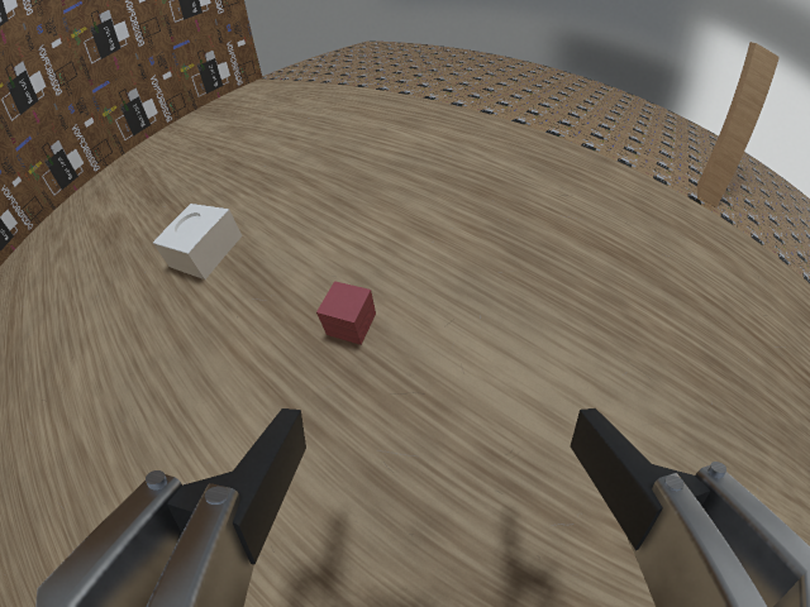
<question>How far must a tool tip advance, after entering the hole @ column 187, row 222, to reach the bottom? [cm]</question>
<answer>0.4 cm.</answer>
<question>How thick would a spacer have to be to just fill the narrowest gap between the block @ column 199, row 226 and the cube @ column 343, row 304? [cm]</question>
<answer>13.3 cm.</answer>
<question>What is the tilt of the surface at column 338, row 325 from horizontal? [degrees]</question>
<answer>89 degrees.</answer>
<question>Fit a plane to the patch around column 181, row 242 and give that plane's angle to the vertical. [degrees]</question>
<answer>90 degrees.</answer>
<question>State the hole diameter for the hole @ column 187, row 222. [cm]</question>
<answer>2.8 cm.</answer>
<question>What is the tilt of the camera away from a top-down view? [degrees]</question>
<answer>37 degrees.</answer>
